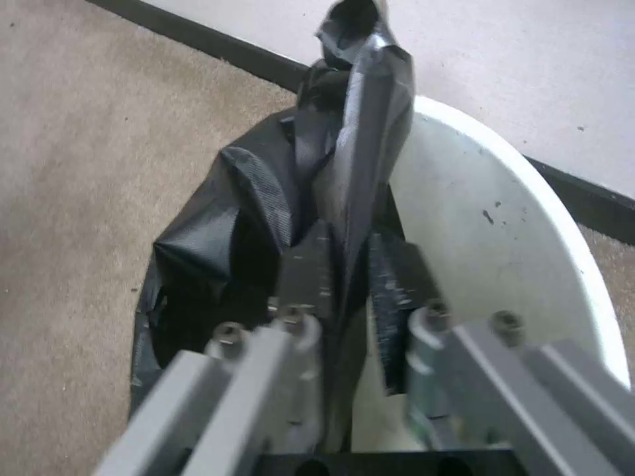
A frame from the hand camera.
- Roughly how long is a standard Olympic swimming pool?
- 50 metres
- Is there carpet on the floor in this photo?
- Yes, the floor has a beige carpet.
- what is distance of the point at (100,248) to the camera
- 22.3 inches.
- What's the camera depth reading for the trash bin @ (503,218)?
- 8.6 inches.
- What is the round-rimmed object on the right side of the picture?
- It is a white trash bin.
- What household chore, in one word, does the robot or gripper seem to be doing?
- Cleaning
